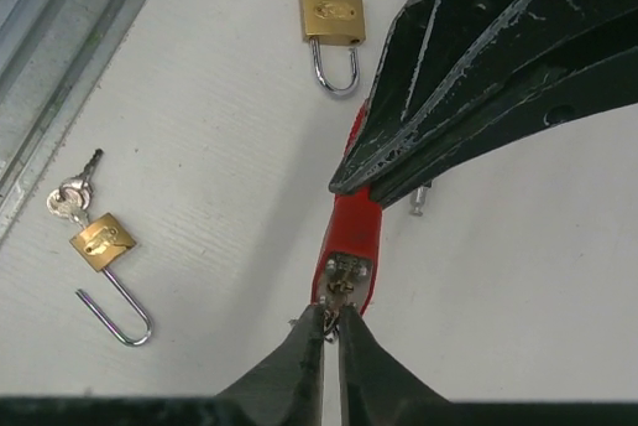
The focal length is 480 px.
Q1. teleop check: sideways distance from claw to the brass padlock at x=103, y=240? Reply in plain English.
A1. Measured sideways from the fingers, the position of the brass padlock at x=103, y=240 is 14.5 centimeters to the left.

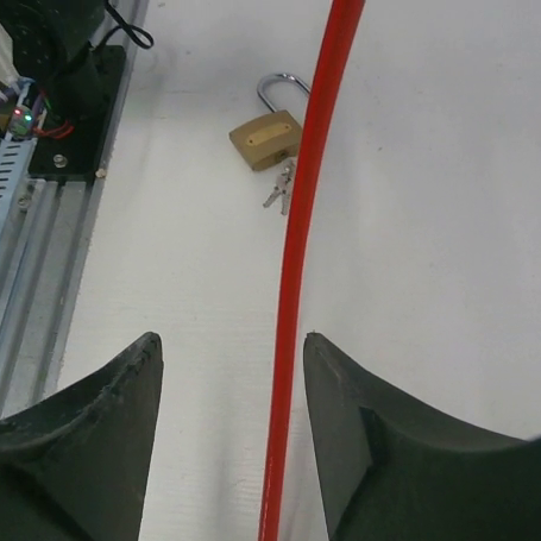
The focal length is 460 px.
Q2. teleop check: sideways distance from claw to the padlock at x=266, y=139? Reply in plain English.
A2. Measured sideways from the fingers, the position of the padlock at x=266, y=139 is 2.8 centimeters to the right.

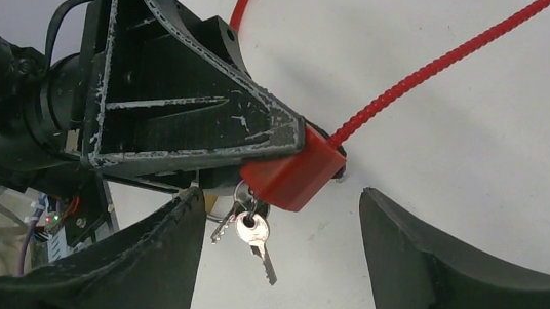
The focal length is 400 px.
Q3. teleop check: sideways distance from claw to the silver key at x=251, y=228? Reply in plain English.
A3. Measured sideways from the fingers, the position of the silver key at x=251, y=228 is 1.2 centimeters to the left.

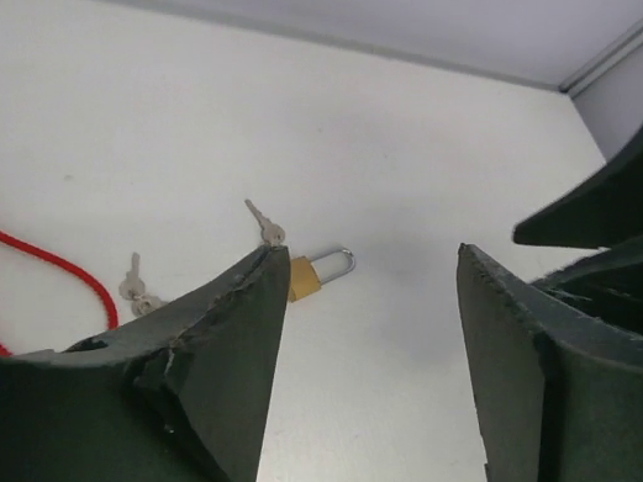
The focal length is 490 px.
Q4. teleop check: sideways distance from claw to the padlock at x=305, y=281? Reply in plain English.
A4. Measured sideways from the fingers, the position of the padlock at x=305, y=281 is 5.1 centimeters to the left.

